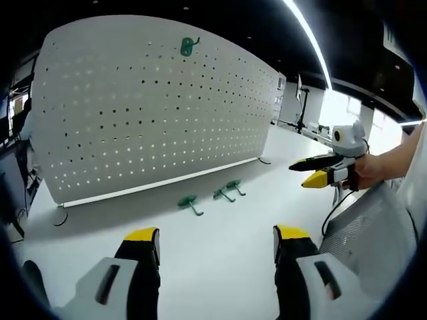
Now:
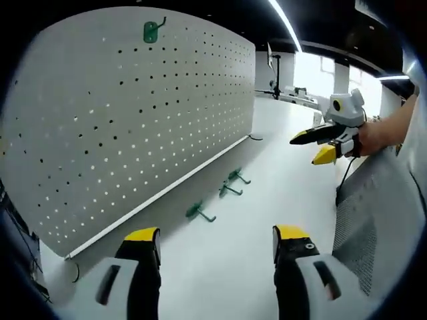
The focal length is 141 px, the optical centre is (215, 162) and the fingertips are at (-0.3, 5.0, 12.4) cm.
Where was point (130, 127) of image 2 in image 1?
[143, 119]
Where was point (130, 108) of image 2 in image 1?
[148, 104]
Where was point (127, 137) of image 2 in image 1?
[138, 126]
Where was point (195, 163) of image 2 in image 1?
[194, 168]
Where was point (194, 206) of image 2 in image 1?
[187, 198]
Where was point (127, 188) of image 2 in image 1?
[125, 168]
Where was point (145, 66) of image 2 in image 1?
[176, 73]
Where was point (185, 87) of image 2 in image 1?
[207, 99]
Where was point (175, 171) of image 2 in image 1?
[172, 169]
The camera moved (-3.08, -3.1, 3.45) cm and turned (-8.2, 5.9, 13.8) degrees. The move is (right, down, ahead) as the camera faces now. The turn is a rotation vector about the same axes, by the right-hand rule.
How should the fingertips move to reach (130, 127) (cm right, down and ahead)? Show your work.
Same point in image 1: (143, 119)
Lens distortion: too large to triangulate
Estimated depth ≈ 18.6 cm
Right of the camera ≈ -13.2 cm
Down from the camera ≈ -5.6 cm
From the fingertips = (right, down, depth) - fingertips = (-13.2, -5.6, 18.6) - (-0.3, 5.0, 12.4) = (-12.9, -10.6, 6.2) cm
Between the fingers? no
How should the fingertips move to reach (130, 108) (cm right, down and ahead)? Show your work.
Same point in image 1: (148, 104)
Lens distortion: too large to triangulate
Estimated depth ≈ 17.4 cm
Right of the camera ≈ -12.8 cm
Down from the camera ≈ -8.3 cm
From the fingertips = (right, down, depth) - fingertips = (-12.8, -8.3, 17.4) - (-0.3, 5.0, 12.4) = (-12.5, -13.3, 5.0) cm
Between the fingers? no
